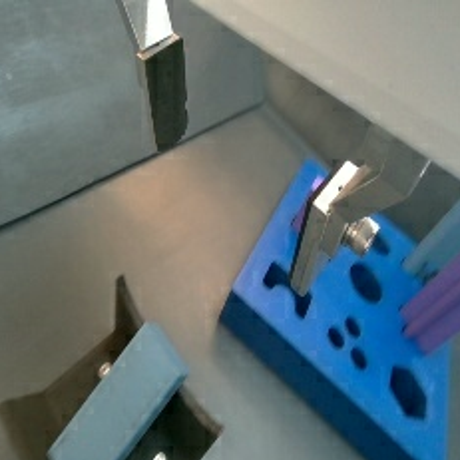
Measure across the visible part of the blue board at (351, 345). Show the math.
Real size ≈ 19.2 cm
Endpoints: (303, 396), (413, 280)
Size in the image = sqrt((413 - 303)^2 + (396 - 280)^2) = 160 px
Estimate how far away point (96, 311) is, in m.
0.312
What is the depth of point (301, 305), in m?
0.344
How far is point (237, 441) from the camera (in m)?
0.292
